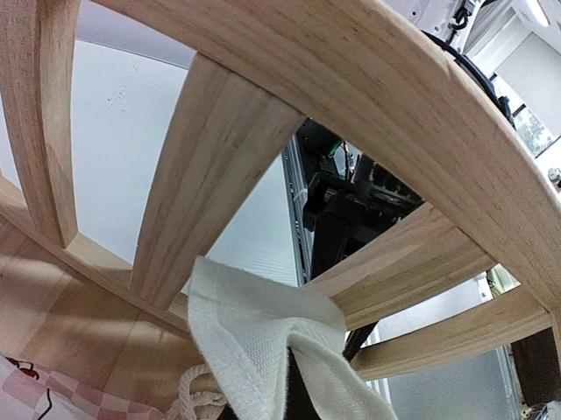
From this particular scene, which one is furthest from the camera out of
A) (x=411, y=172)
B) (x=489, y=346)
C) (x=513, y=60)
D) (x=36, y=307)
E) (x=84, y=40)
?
(x=513, y=60)

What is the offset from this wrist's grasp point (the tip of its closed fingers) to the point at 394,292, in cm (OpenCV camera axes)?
(4.4, -2.1, 0.4)

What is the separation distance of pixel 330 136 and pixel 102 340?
45.7 cm

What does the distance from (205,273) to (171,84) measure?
475 mm

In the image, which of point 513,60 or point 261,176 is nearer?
point 261,176

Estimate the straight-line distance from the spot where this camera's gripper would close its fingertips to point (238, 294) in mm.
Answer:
26

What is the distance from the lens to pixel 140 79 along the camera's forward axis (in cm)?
44.9

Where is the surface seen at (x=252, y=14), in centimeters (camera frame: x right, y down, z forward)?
(-0.4, -3.5, 4.8)

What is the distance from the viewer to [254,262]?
362 millimetres

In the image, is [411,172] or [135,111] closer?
[411,172]

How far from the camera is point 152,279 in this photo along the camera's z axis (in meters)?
0.140

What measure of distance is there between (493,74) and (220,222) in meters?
5.382

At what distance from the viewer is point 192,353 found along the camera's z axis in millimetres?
175

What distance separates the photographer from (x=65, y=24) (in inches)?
2.55

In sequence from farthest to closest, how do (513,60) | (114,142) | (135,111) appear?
(513,60) > (135,111) > (114,142)

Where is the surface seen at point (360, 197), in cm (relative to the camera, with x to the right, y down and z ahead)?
(5.6, -0.5, 18.4)

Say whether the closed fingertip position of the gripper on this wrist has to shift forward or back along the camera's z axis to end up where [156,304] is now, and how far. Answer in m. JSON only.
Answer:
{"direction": "forward", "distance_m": 0.072}

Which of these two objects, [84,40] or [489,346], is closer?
[489,346]

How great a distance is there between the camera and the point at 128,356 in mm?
155

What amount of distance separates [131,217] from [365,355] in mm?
276

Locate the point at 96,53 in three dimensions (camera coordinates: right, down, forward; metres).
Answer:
(-0.319, -0.275, 0.432)

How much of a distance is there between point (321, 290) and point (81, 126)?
1.260ft

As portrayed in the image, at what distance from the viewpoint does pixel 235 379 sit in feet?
0.220

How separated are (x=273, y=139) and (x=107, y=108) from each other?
41.6 centimetres

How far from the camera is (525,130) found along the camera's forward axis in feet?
10.278

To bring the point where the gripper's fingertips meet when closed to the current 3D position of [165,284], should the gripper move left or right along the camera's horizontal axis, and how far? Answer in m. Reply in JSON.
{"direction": "left", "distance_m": 0.053}

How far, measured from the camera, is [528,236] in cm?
6.4
